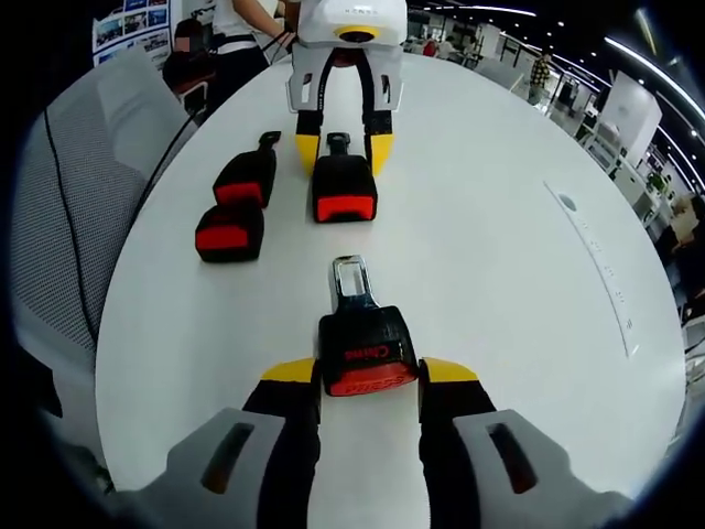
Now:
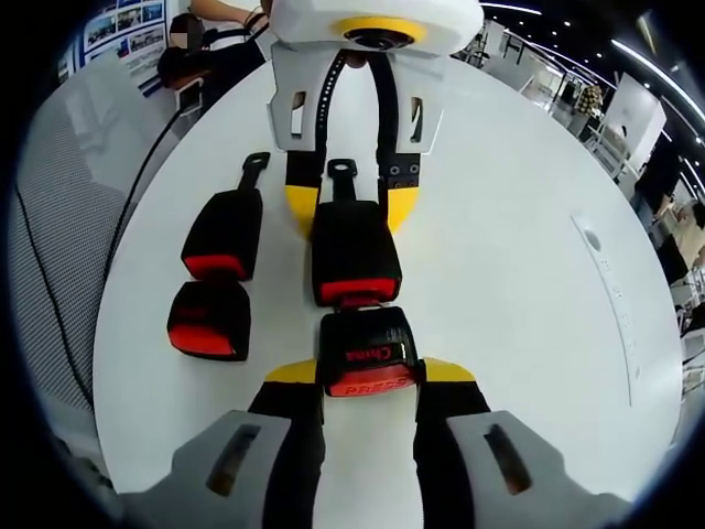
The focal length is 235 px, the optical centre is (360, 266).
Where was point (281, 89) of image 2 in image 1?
[297, 71]
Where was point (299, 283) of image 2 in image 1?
[302, 210]
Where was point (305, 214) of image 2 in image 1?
[309, 158]
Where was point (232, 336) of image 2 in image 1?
[250, 231]
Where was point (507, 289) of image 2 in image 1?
[475, 223]
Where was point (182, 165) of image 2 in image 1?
[203, 144]
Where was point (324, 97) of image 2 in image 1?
[323, 77]
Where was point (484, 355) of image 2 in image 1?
[455, 266]
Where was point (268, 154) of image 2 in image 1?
[279, 132]
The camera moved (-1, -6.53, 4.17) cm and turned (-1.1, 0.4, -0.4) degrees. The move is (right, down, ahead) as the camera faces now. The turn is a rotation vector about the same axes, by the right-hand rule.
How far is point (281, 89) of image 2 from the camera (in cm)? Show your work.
In image 1: (297, 71)
Lens distortion: too large to triangulate
Estimated depth ≈ 9.5 cm
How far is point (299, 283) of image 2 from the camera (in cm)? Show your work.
In image 1: (302, 210)
Lens distortion: small
Without the rotation = (302, 210) rotated by (1.1, -0.4, 0.4) degrees = (300, 205)
Parallax in y = 205 - 283 = -78 px
Pixels from centre = 205 - 266 = -61 px
Depth = (focal length * move down - pixels from centre * move ahead) / parallax = (235 * (-6.53) - (-61) * 4.17) / (-78) = (-1534.55 - (-254.37)) / (-78) = -1280.18 / (-78) = 16.4 cm
